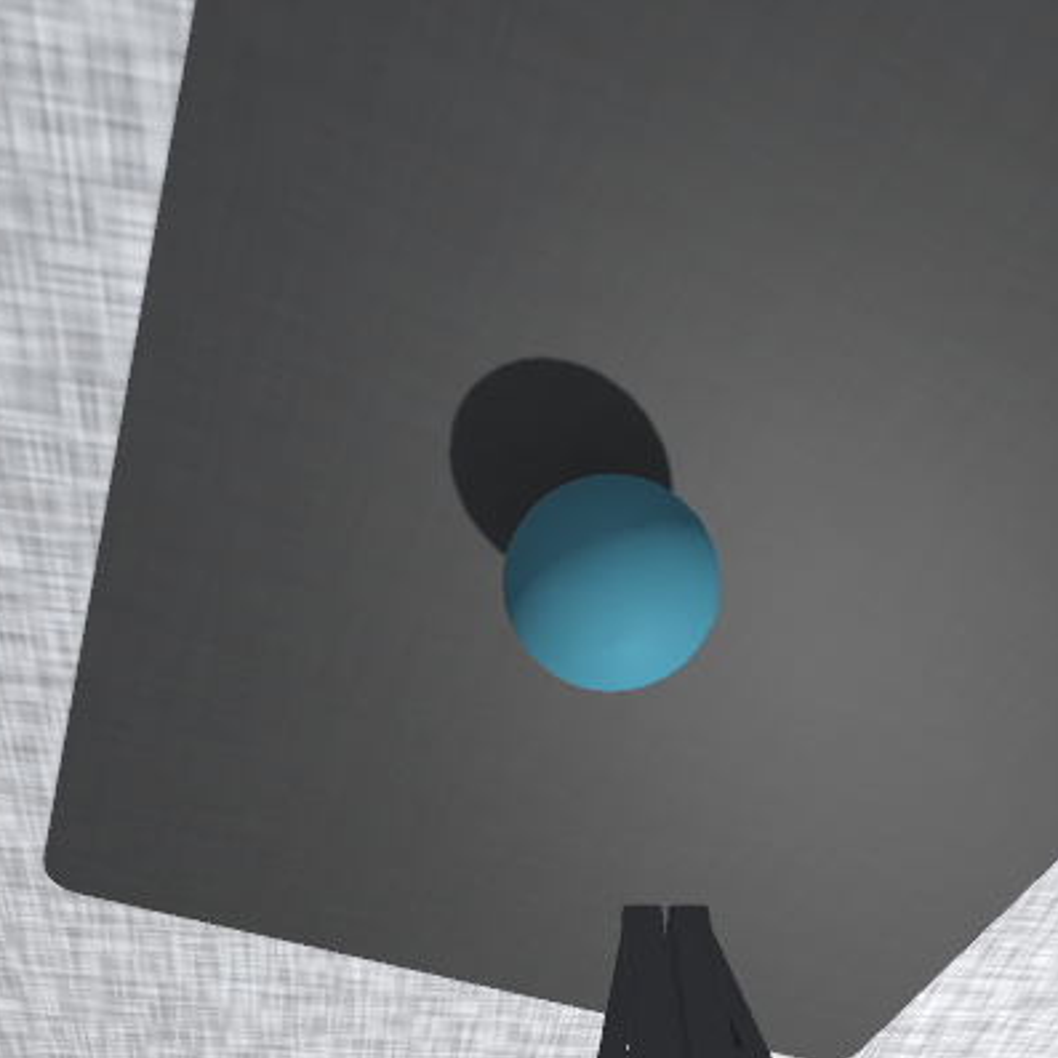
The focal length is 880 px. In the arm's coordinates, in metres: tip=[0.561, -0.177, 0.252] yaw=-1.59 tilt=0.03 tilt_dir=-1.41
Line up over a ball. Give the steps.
Ball: pixel (611, 582)
Where the gripper would land: (583, 436)
Offset right in the picture ≈ 0.004 m
Offset up in the picture ≈ -0.018 m
Picture right, in the arm's axes = (cos(yaw), sin(yaw)) = (cos(-1.59), sin(-1.59)) = (-0.019, -1.000)
Picture up, in the arm's axes = (-sin(yaw), cos(yaw)) = (1.000, -0.019)
Move = offset right · picture right + offset up · picture up = 0.004 · (-0.019, -1.000) + (-0.018) · (1.000, -0.019) = (-0.018, -0.004) m
Goal = tip + move = (0.561, -0.177) + (-0.018, -0.004) = (0.543, -0.181) m
Length of the move = √((-0.018)² + (-0.004)²) = 0.018 m
Already lined up (within 0.02 m)? 0.018 < 0.02, so yes
